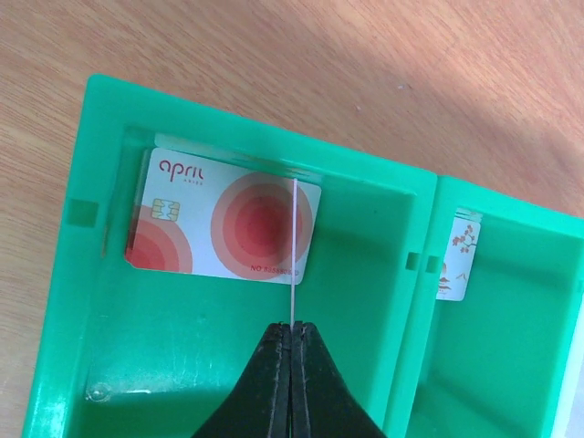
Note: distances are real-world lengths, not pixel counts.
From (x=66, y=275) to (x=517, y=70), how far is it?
30.9 cm

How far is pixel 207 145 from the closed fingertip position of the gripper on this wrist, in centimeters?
6.0

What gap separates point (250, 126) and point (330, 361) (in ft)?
0.222

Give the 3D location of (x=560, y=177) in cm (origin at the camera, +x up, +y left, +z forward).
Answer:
(3.3, -23.0, 29.9)

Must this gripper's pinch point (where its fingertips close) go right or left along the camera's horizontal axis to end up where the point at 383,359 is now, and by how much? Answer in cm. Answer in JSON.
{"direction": "right", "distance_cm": 3.6}

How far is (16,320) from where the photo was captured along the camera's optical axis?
0.502 ft

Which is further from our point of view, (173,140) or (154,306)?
(154,306)

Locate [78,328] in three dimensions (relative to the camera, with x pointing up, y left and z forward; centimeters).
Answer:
(-2.9, 5.6, 9.3)

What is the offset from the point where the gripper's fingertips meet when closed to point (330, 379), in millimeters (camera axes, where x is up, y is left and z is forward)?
(5, -7, -32)

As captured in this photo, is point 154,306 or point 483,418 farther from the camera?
point 483,418

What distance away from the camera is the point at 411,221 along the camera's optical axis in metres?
0.134

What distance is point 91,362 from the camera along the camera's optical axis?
0.540ft

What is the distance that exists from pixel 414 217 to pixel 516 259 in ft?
0.407

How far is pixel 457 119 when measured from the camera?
0.794ft

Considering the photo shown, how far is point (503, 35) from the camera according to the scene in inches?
9.86

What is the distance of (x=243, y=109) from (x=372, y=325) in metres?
0.120

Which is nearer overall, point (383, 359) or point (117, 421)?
point (383, 359)

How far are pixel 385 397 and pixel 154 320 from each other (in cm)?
11.1

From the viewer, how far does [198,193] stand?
162 millimetres

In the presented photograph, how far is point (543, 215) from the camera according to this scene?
6.69 inches

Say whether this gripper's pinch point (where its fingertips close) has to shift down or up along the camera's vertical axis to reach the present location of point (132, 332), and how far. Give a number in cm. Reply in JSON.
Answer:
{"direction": "down", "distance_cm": 2.2}

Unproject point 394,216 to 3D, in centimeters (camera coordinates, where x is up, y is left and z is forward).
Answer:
(0.0, -4.1, 14.0)

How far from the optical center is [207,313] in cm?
18.5

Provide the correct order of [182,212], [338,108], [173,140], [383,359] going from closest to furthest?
[173,140], [383,359], [182,212], [338,108]

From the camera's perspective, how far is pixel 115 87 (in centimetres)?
8.9

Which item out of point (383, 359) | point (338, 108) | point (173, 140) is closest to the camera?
point (173, 140)
